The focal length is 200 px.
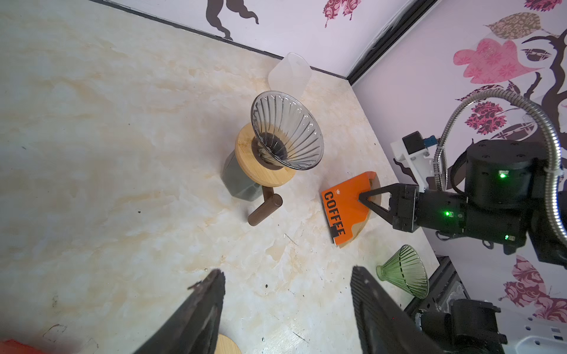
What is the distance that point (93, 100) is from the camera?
0.293 metres

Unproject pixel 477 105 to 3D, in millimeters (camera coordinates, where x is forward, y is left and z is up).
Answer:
(584, -566, 173)

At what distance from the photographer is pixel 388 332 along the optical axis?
63mm

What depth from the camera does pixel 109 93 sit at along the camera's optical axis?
0.309 metres

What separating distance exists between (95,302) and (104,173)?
0.474 ft

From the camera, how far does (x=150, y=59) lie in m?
0.371

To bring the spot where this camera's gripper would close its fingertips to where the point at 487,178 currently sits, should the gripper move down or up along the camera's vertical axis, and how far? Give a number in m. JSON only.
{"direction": "up", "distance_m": 0.040}

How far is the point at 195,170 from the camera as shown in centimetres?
33.1

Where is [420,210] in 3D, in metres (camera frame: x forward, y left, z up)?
(0.303, -0.205, -0.060)

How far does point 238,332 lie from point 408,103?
81.4cm

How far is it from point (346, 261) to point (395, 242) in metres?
0.210

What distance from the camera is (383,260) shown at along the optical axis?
49.3 centimetres

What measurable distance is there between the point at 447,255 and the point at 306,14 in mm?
864

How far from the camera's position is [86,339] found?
7.94 inches

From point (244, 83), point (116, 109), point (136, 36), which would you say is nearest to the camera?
point (116, 109)

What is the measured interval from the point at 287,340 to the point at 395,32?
3.021ft

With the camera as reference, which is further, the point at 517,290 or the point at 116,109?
the point at 517,290

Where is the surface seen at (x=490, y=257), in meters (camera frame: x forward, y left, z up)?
(0.593, -0.612, -0.253)

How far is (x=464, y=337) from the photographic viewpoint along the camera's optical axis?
0.358 meters

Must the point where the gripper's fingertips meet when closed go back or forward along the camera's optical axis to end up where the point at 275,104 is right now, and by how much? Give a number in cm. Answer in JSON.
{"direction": "forward", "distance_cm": 17.9}

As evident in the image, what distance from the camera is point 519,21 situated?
510 mm

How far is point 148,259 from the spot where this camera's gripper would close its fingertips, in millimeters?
245

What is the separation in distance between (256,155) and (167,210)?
0.151m

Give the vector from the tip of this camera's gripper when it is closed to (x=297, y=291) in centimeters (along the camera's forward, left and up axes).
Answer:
(24.7, -1.9, -14.8)

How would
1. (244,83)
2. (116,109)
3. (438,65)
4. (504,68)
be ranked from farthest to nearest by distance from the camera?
(438,65)
(504,68)
(244,83)
(116,109)

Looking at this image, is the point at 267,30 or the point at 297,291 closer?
the point at 297,291
